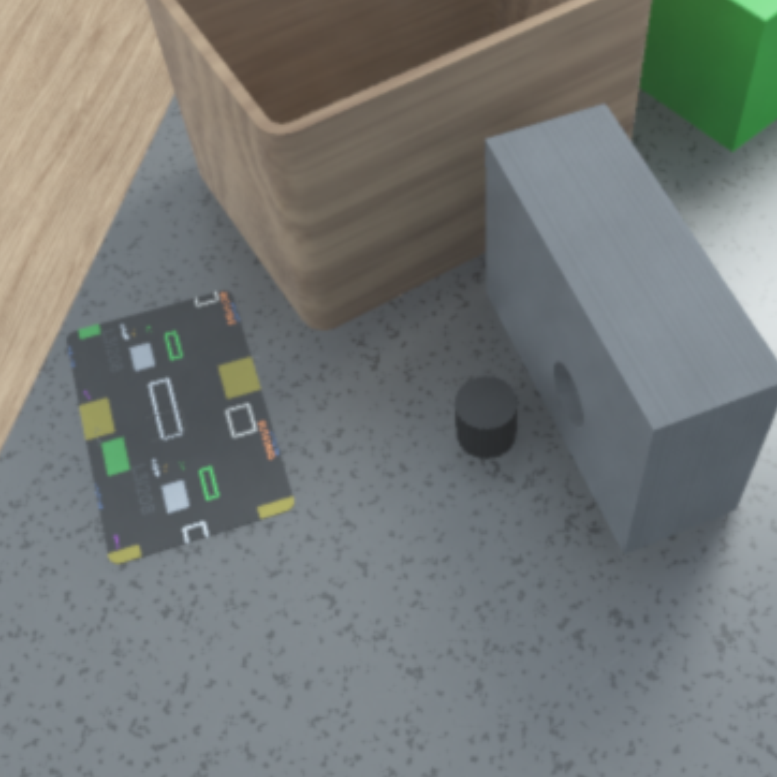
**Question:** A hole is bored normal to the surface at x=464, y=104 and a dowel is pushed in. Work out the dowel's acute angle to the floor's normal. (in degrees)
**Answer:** 90

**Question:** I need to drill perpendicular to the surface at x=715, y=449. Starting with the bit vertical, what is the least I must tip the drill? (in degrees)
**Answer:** 90

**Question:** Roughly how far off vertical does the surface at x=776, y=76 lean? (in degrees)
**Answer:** 0

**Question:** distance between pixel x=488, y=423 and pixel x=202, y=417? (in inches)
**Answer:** 3.5

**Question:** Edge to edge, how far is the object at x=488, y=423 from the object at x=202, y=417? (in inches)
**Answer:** 2.0

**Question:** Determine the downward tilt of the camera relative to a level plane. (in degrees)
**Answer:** 56

